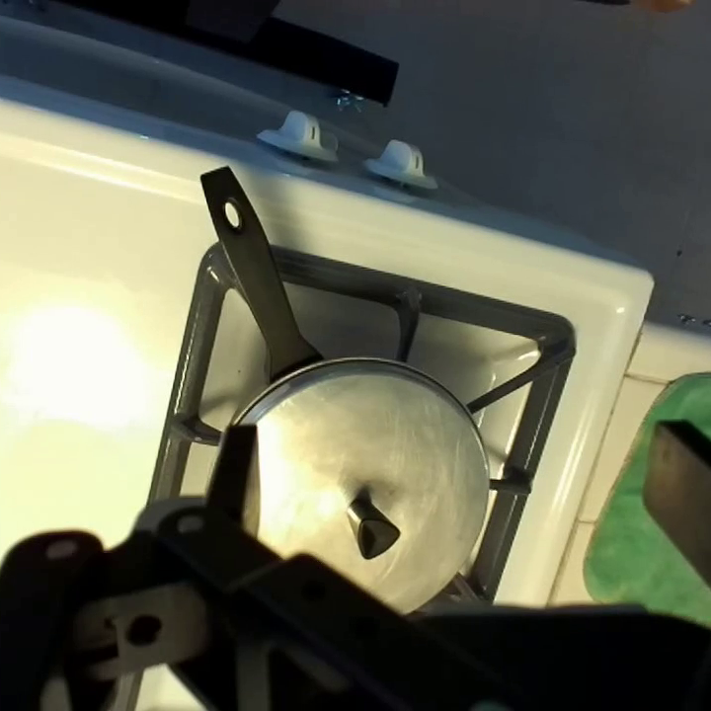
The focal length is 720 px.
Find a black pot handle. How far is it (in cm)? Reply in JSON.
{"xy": [244, 243], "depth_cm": 35.8}
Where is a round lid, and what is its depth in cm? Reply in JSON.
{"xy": [371, 460], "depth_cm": 38.6}
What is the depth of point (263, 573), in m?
0.095
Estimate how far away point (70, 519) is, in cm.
45.9
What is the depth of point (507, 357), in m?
0.520
